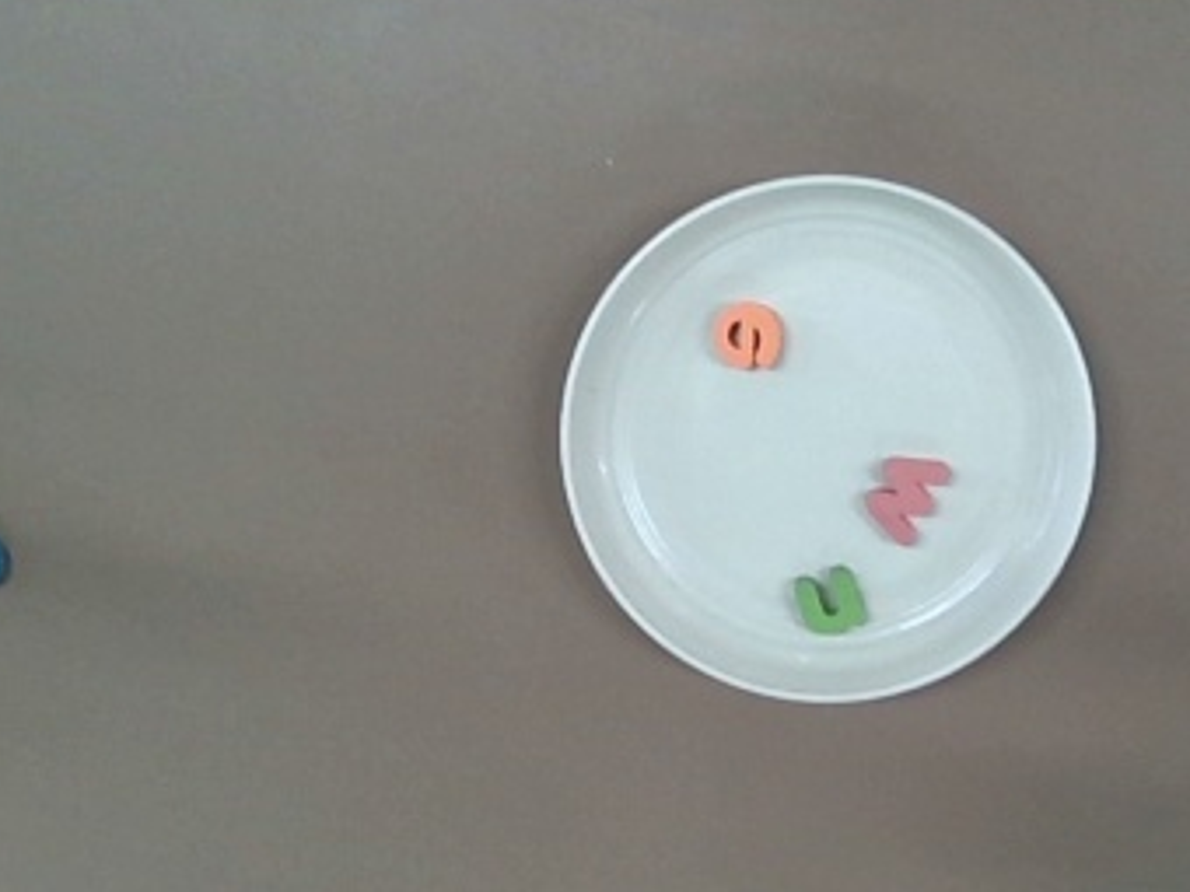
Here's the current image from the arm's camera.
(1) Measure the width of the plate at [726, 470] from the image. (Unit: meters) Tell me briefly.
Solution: In reality, the plate at [726, 470] is 0.199 m wide.
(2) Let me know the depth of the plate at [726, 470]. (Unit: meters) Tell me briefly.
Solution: Looking through the camera, the plate at [726, 470] is about 0.526 m away.
